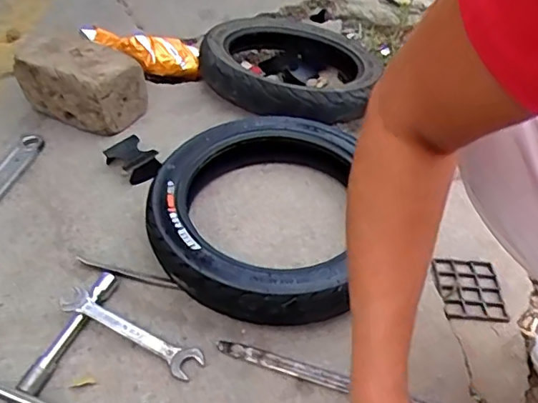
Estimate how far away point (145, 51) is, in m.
0.989
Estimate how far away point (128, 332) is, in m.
0.649
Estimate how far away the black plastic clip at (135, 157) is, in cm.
83.9
